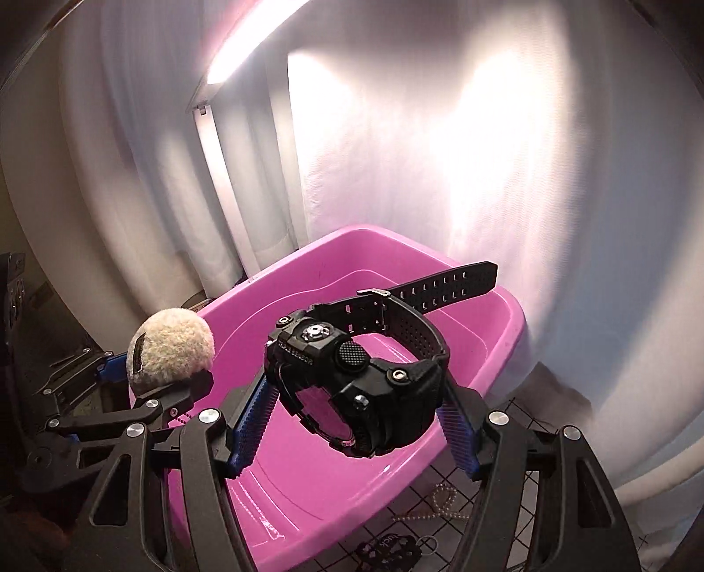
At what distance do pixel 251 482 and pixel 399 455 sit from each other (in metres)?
0.20

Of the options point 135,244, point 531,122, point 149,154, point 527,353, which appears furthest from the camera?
point 135,244

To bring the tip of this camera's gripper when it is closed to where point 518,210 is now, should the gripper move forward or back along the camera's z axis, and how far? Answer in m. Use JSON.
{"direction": "forward", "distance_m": 0.049}

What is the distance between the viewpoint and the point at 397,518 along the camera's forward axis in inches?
9.69

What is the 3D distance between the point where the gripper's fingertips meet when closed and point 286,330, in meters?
0.05

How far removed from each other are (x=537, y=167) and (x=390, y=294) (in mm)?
141

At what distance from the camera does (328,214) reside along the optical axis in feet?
1.08

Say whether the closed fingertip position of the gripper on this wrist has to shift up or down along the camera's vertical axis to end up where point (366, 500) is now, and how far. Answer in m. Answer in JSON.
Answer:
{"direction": "down", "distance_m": 0.083}

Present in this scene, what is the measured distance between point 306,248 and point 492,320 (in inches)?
8.98

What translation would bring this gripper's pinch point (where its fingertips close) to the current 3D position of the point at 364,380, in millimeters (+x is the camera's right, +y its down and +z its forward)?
(2, -12, -48)

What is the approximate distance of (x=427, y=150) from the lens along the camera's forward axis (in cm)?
27.2

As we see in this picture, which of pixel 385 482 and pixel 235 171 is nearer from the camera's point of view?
pixel 385 482

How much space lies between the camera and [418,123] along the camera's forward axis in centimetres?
25.4

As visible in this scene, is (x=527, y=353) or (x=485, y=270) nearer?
(x=485, y=270)

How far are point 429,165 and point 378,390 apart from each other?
0.952ft

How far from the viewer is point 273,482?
0.944 ft

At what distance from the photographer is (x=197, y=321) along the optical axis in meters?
0.14

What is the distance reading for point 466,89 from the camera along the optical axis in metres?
0.18

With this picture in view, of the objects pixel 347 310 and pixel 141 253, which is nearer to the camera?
pixel 347 310

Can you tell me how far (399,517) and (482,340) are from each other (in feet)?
0.78

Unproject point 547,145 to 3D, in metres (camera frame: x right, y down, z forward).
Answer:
(0.125, -0.100, 0.119)

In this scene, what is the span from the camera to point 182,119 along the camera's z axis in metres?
0.31

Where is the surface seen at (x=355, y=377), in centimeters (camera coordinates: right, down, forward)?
(0.1, 2.4, 8.3)

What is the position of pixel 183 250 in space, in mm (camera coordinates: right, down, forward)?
(-382, -113, 514)

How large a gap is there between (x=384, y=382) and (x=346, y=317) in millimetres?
49

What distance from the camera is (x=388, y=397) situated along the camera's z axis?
0.08 metres

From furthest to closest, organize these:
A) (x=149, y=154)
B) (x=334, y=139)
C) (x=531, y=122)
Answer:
(x=149, y=154), (x=334, y=139), (x=531, y=122)
